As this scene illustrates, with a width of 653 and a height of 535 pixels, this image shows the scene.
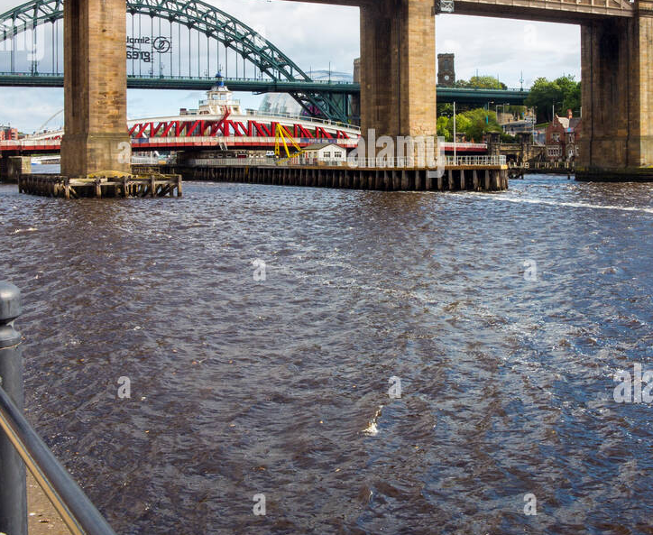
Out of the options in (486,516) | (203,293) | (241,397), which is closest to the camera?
(486,516)

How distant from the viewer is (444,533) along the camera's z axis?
7099 mm

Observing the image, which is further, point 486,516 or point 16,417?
point 486,516

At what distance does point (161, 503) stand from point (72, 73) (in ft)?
208

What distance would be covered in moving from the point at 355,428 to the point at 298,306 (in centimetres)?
769

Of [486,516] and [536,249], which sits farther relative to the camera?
[536,249]

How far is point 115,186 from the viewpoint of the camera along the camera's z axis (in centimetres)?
6091

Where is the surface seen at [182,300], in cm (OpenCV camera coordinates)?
(-304, 69, 1798)

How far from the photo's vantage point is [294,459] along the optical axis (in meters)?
8.69

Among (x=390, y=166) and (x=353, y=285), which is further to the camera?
(x=390, y=166)

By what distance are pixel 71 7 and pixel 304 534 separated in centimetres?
6617

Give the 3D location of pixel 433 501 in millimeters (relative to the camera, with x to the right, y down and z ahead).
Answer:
(990, 2132, 7693)

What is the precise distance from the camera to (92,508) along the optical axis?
2430mm

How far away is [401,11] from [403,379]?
64866 millimetres

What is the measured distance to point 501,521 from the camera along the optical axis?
23.9 ft

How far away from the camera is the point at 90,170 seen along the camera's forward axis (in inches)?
2460

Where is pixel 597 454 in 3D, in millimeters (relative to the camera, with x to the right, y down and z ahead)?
(2866, 1969, 8672)

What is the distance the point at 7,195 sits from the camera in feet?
246

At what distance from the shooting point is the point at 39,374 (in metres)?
11.8

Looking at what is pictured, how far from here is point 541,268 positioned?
22537mm

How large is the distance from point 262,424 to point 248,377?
6.47 ft

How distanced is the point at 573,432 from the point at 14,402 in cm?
721

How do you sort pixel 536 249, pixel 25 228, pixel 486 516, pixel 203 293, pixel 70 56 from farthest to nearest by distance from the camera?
pixel 70 56 → pixel 25 228 → pixel 536 249 → pixel 203 293 → pixel 486 516
